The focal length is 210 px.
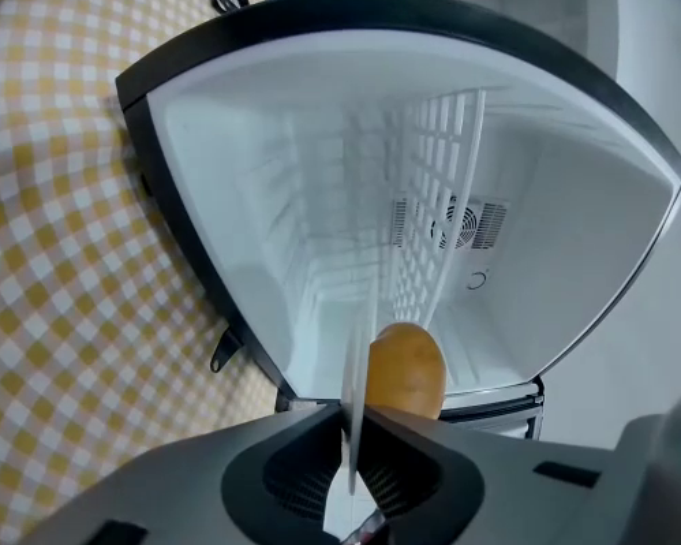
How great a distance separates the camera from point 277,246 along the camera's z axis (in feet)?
0.78

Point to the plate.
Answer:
[352, 373]

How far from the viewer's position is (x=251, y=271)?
0.588 ft

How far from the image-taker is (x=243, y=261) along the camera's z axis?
0.17 m

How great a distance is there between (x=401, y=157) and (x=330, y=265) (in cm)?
21.9

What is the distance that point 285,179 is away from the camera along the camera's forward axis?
10.30 inches

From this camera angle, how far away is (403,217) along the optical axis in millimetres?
333

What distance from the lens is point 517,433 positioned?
0.22m

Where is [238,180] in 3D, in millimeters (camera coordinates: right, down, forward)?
(-82, -75, 153)

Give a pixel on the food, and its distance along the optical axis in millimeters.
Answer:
(404, 370), 120 millimeters

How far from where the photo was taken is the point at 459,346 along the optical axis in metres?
0.34

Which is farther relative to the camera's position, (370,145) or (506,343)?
(506,343)

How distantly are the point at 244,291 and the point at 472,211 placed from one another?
0.35 m

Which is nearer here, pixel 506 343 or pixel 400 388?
pixel 400 388

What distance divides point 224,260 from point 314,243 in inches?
8.97

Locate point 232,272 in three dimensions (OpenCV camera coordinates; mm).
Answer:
(-84, -1, 152)

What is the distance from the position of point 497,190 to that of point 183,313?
1.448 ft

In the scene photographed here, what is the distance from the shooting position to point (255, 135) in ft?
0.57

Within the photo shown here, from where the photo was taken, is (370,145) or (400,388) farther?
(370,145)
